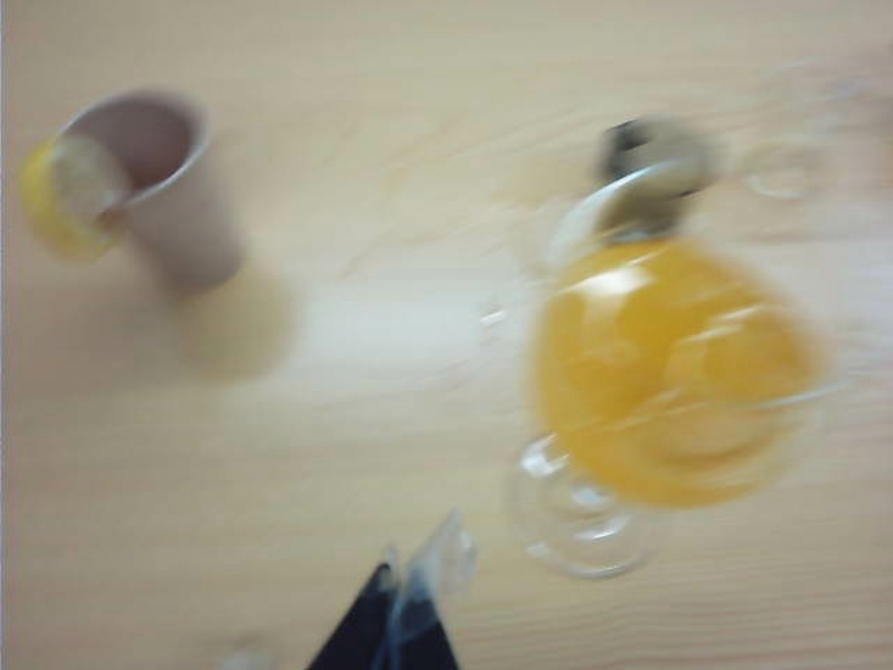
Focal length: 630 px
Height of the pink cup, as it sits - 90 mm
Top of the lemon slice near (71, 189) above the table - 114 mm
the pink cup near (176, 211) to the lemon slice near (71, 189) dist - 44 mm
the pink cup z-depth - 310 mm
